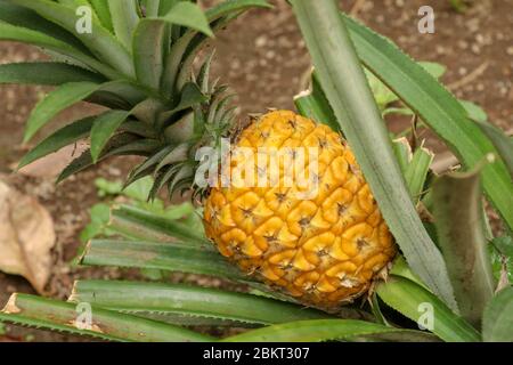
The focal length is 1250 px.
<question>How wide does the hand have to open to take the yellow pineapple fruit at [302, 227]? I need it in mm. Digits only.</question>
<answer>108</answer>
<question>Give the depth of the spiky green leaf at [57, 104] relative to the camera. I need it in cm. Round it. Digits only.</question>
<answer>81</answer>
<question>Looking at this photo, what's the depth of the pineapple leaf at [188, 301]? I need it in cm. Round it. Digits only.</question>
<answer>96</answer>
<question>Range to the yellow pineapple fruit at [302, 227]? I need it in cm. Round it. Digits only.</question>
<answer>89</answer>
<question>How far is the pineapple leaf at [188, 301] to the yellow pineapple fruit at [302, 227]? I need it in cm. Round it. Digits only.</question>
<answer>12</answer>
